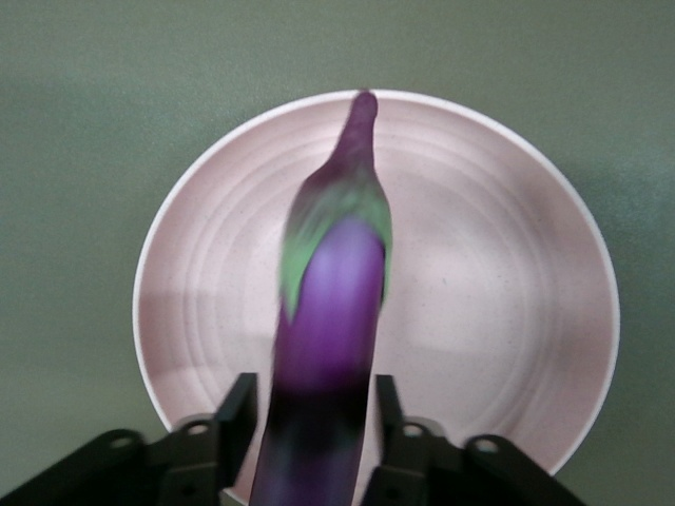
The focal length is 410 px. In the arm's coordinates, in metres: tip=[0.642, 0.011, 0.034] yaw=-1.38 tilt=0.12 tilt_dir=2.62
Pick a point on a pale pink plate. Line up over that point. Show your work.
Pale pink plate: at (498, 336)
Where the gripper would land: (315, 411)
Error right in the image ≈ 0.078 m
Error up in the image ≈ 0.023 m
Image right, in the arm's axes = (cos(yaw), sin(yaw)) = (cos(-1.38), sin(-1.38)) = (0.190, -0.982)
Image up, in the arm's axes = (-sin(yaw), cos(yaw)) = (0.982, 0.190)
Move = error right * image right + error up * image up = 0.078 * (0.190, -0.982) + 0.023 * (0.982, 0.190) = (0.037, -0.072) m
Goal = tip + move = (0.642, 0.011) + (0.037, -0.072) = (0.679, -0.061) m
Distance to move = sqrt(0.037^2 + (-0.072)^2) = 0.081 m
Lined up already (within 0.02 m)? 0.081 >= 0.02, so no
